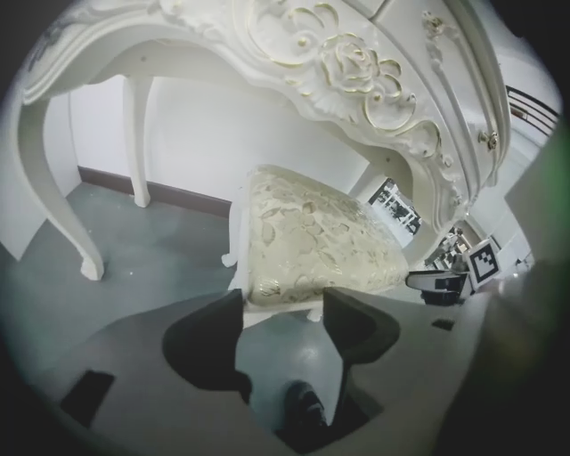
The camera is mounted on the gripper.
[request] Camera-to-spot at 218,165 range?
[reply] The camera is 0.465 m from the spot at 218,165.
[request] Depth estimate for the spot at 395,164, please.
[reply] I'd estimate 0.373 m.
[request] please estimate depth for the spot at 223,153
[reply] It's 0.438 m away.
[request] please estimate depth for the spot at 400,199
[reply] 4.149 m, roughly.
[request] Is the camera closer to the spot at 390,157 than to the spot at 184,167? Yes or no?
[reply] yes
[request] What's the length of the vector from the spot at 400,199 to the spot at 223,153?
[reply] They're about 5.987 m apart.
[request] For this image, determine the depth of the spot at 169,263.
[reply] Roughly 0.385 m.
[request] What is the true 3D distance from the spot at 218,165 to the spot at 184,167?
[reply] Approximately 0.146 m.
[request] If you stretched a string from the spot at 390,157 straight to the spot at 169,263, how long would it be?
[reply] Around 0.880 m.
